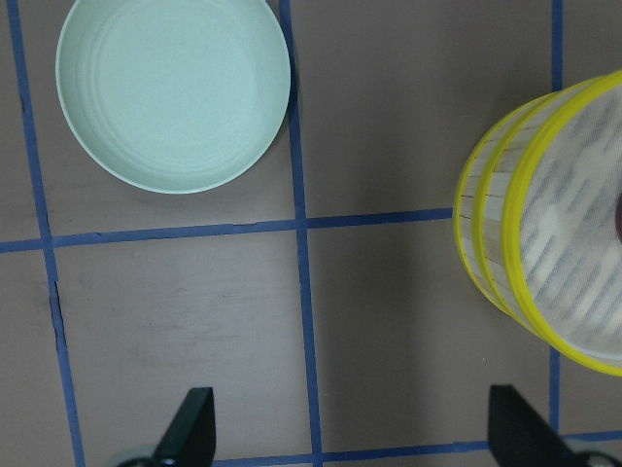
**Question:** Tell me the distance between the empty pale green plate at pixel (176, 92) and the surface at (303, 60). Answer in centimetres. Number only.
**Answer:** 11.9

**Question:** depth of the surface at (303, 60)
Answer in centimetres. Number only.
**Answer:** 40.7

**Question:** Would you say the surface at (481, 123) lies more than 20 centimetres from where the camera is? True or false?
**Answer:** true

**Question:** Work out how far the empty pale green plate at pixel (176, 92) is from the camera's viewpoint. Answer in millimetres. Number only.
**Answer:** 408

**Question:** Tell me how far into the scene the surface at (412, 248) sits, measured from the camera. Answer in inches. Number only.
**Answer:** 16.9

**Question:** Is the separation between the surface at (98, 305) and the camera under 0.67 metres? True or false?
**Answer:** true

